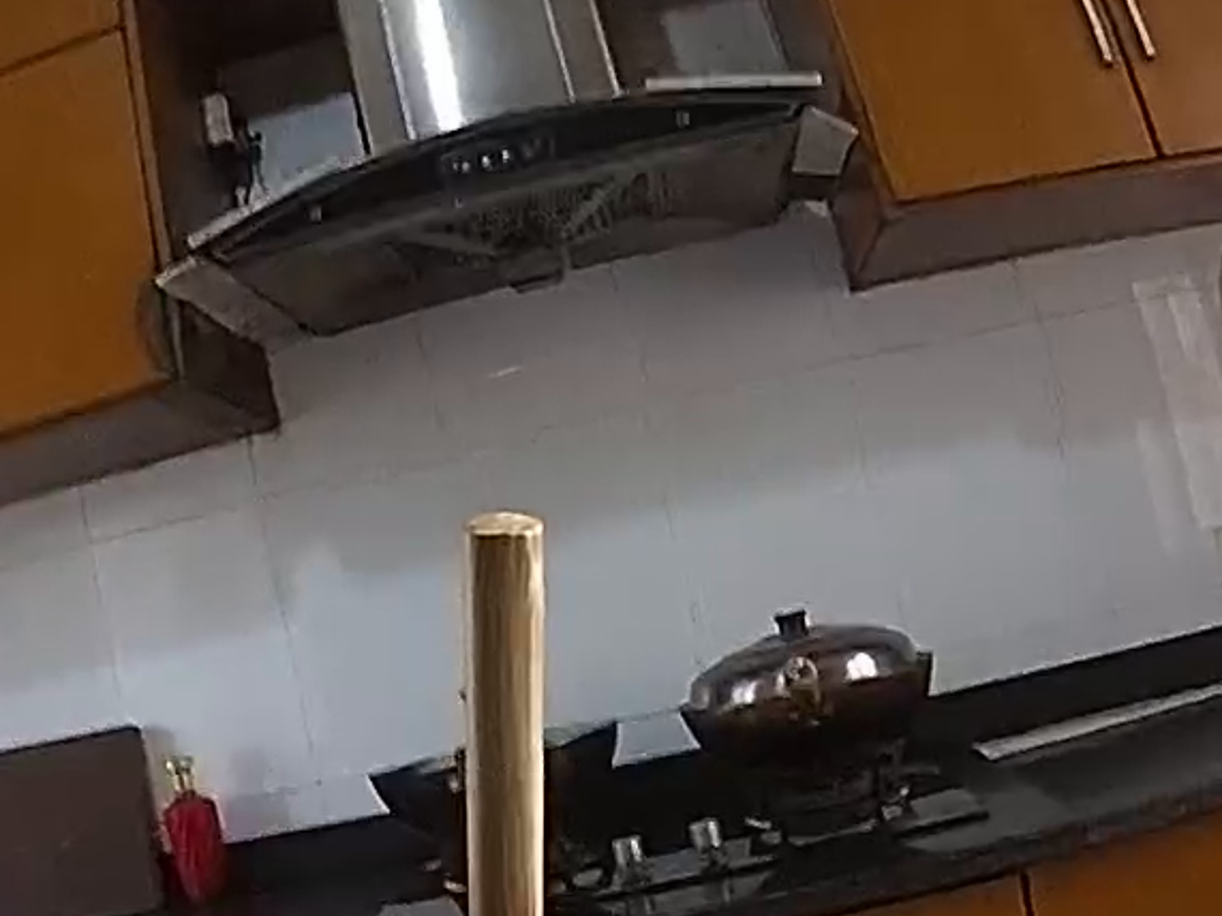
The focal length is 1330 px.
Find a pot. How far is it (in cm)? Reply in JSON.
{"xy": [801, 692], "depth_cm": 149.2}
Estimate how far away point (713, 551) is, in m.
1.894
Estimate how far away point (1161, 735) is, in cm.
155.6
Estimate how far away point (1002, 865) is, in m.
1.279
